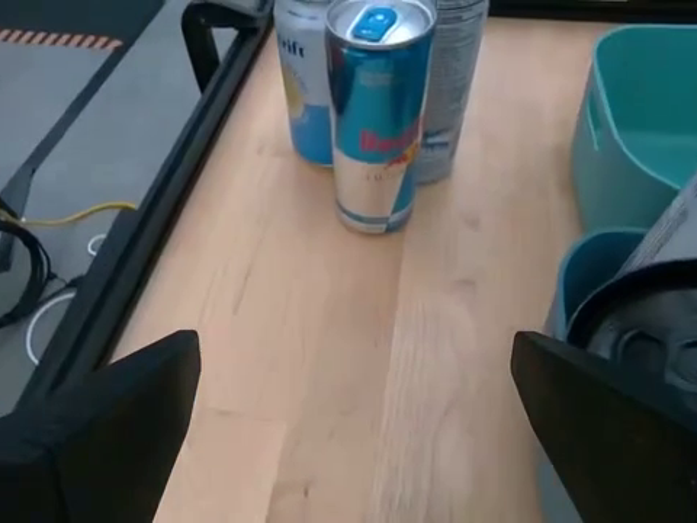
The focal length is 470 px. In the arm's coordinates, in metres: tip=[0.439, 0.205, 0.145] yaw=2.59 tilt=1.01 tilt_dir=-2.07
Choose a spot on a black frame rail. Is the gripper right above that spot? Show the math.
Black frame rail: pixel (96, 318)
Spot straight below the gripper: (373, 491)
Error right in the image ≈ -0.154 m
Error up in the image ≈ 0.091 m
Image right, in the arm's axes = (cos(yaw), sin(yaw)) = (cos(2.59), sin(2.59)) = (-0.852, 0.524)
Image up, in the arm's axes = (-sin(yaw), cos(yaw)) = (-0.524, -0.852)
Move = error right × image right + error up × image up = -0.154 × (-0.852, 0.524) + 0.091 × (-0.524, -0.852) = (0.084, -0.158) m
Target = tip + move = (0.439, 0.205) + (0.084, -0.158) = (0.523, 0.047) m
Distance to move = √(0.084² + (-0.158)²) = 0.179 m
Lined up (within 0.02 m)? 0.179 ≥ 0.02, so no
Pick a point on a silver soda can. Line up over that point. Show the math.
Silver soda can: pixel (381, 29)
Spot straight below the gripper: (373, 491)
Error right in the image ≈ 0.016 m
Error up in the image ≈ 0.165 m
Image right, in the arm's axes = (cos(yaw), sin(yaw)) = (cos(2.59), sin(2.59)) = (-0.852, 0.524)
Image up, in the arm's axes = (-sin(yaw), cos(yaw)) = (-0.524, -0.852)
Move = error right × image right + error up × image up = 0.016 × (-0.852, 0.524) + 0.165 × (-0.524, -0.852) = (-0.100, -0.132) m
Target = tip + move = (0.439, 0.205) + (-0.100, -0.132) = (0.339, 0.073) m
Distance to move = √((-0.100)² + (-0.132)²) = 0.166 m
Already lined up (within 0.02 m)? 0.166 ≥ 0.02, so no
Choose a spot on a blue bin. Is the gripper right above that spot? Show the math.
Blue bin: pixel (684, 79)
Spot straight below the gripper: (373, 491)
Error right in the image ≈ 0.226 m
Error up in the image ≈ 0.240 m
Image right, in the arm's axes = (cos(yaw), sin(yaw)) = (cos(2.59), sin(2.59)) = (-0.852, 0.524)
Image up, in the arm's axes = (-sin(yaw), cos(yaw)) = (-0.524, -0.852)
Move = error right × image right + error up × image up = 0.226 × (-0.852, 0.524) + 0.240 × (-0.524, -0.852) = (-0.318, -0.086) m
Target = tip + move = (0.439, 0.205) + (-0.318, -0.086) = (0.121, 0.119) m
Distance to move = √((-0.318)² + (-0.086)²) = 0.329 m
Lined up (within 0.02 m)? 0.329 ≥ 0.02, so no
